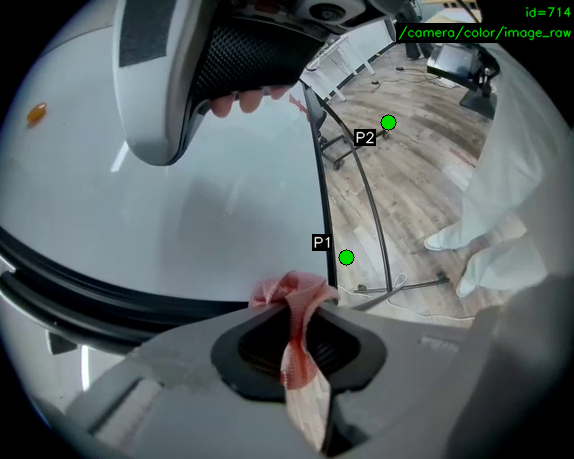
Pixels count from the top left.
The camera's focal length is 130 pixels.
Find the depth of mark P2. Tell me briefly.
Roughly 85.9 cm from the viewpoint.

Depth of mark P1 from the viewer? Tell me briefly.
The depth is 102.9 cm.

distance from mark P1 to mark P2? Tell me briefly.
Approximately 128.4 cm.

